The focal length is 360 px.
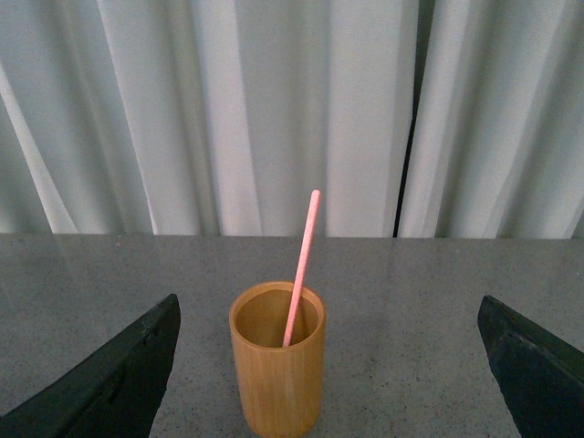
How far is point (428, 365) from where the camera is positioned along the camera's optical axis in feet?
1.338

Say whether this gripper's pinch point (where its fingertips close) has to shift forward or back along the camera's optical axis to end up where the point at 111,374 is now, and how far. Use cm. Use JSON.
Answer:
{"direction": "back", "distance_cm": 3.0}

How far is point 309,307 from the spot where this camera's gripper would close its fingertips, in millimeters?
229

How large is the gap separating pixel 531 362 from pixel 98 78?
2.204ft

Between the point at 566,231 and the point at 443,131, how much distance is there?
0.304 metres

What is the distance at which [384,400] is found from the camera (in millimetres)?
372

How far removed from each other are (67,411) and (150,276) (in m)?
0.532

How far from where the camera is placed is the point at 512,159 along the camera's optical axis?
55.5 cm

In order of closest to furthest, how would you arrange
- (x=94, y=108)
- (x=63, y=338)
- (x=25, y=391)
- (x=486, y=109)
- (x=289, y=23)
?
1. (x=25, y=391)
2. (x=63, y=338)
3. (x=289, y=23)
4. (x=486, y=109)
5. (x=94, y=108)

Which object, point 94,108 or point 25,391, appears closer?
point 25,391

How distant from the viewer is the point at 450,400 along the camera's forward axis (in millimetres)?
370

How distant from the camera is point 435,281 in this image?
0.539 metres

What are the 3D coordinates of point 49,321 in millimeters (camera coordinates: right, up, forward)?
(-323, -131, 478)

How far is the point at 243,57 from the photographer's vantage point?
487mm

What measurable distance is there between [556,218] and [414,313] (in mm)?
347

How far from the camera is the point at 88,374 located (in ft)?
0.229

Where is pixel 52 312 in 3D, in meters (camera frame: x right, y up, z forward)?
(-0.329, -0.122, 0.494)

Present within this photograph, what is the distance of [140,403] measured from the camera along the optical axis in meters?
0.081

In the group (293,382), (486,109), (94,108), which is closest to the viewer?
(293,382)

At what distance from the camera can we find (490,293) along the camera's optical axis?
51.6 centimetres

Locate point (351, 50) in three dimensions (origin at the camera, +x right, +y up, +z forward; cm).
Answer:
(8.0, 23.4, 48.9)

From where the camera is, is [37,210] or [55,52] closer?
[55,52]

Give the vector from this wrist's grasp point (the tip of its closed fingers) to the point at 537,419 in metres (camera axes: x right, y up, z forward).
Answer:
(0.045, -0.020, -0.022)

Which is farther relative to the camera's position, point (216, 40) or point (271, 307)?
point (216, 40)

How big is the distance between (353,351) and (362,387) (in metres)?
0.048

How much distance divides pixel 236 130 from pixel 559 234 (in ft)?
1.911

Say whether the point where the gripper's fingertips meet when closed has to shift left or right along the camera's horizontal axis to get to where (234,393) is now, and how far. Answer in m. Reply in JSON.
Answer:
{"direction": "left", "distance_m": 0.069}
